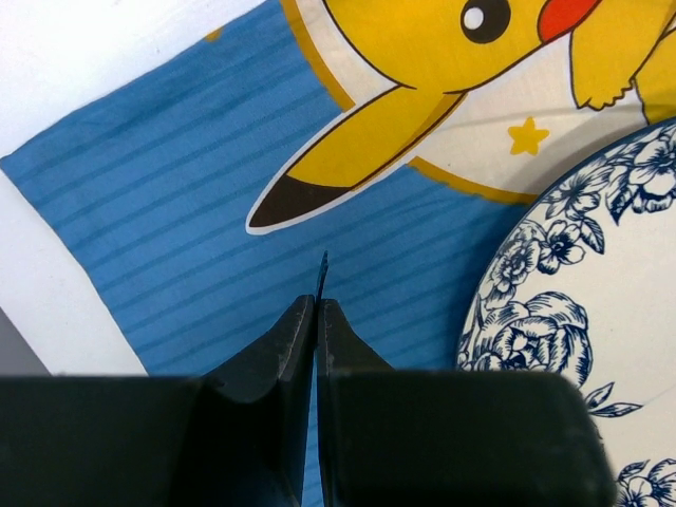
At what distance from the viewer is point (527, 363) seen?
196 mm

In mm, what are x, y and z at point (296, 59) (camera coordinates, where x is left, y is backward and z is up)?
(15, -168, 82)

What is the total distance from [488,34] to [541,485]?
17.6cm

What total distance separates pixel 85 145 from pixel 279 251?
96 millimetres

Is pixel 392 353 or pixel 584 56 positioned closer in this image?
pixel 584 56

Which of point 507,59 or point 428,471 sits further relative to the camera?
point 507,59

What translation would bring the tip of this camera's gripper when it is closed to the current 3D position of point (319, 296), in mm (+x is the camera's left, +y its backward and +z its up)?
(1, -46, 0)

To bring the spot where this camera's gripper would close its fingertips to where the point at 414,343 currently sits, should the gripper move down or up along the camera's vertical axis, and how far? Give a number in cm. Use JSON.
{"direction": "down", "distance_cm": 2.4}

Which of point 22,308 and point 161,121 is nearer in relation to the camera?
point 161,121

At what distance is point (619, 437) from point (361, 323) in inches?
5.65

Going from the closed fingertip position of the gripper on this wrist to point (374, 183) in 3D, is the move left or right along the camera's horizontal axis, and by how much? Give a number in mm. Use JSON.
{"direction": "right", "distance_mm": 23}

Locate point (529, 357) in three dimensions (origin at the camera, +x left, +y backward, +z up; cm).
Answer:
(-9.3, -19.5, -4.6)

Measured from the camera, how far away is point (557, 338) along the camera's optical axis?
19.2cm

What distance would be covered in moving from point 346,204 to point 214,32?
3.48 inches

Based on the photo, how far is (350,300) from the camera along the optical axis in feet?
0.644

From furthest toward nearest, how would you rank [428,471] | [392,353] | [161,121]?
[392,353]
[161,121]
[428,471]

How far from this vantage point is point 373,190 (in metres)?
0.181

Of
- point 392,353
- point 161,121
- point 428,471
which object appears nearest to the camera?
point 428,471

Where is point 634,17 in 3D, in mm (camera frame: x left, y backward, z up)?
(-117, -159, 94)

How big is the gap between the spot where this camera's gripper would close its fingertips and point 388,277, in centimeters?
5.4

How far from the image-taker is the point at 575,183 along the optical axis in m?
0.160

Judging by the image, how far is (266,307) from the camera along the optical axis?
0.197m

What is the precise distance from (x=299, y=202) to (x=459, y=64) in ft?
0.286

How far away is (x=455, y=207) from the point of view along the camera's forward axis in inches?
7.15

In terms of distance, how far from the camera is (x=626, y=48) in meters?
0.162

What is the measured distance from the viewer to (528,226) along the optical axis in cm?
16.6

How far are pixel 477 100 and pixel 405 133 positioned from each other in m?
0.032
